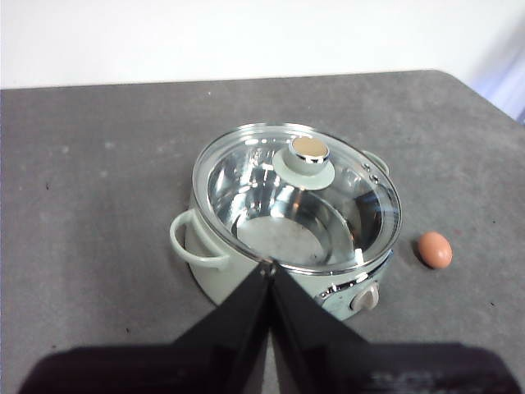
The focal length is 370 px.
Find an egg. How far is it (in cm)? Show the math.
Pixel: (435, 248)
Edge pixels: (435, 231), (435, 268)
Size in pixels = 268 - 231 = 37 px
Actual size: about 5.3 cm
Distance from the camera = focal length * actual size / size in pixels = 370 * 5.3 / 37 = 53.0 cm
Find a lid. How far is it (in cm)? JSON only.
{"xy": [320, 213], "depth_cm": 51.2}
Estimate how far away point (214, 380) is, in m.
0.056
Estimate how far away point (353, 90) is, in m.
0.899
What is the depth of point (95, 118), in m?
0.654
